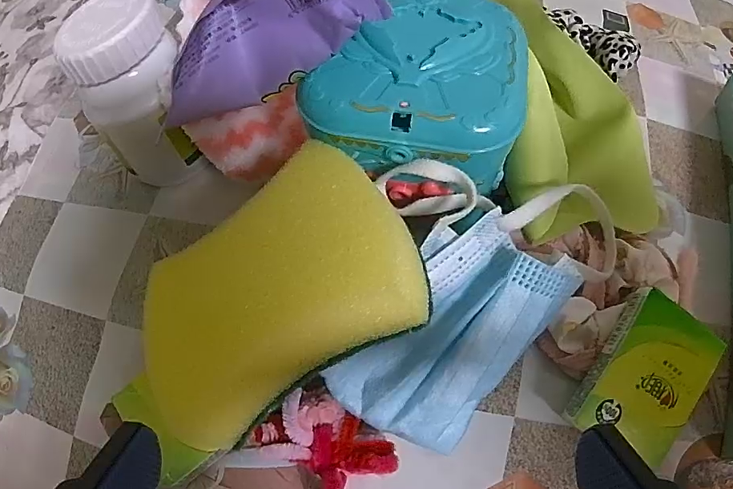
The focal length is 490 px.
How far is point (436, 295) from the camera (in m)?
0.169
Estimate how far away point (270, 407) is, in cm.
15.9
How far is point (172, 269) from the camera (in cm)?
16.7
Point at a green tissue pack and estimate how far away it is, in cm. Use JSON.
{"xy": [648, 369], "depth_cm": 16.7}
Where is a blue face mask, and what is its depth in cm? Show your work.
Position in the image: (464, 329)
Edge pixels: (422, 445), (505, 216)
Size in pixels = √((505 − 422)² + (445 − 216)²) = 244 px
Physical size ≈ 9.0 cm
Distance from the camera = focal length × physical size / size in pixels = 490 × 9.0 / 244 = 18.1 cm
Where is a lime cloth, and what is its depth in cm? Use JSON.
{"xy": [576, 121], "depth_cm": 22.8}
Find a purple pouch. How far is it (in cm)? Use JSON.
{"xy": [263, 33], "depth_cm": 15.3}
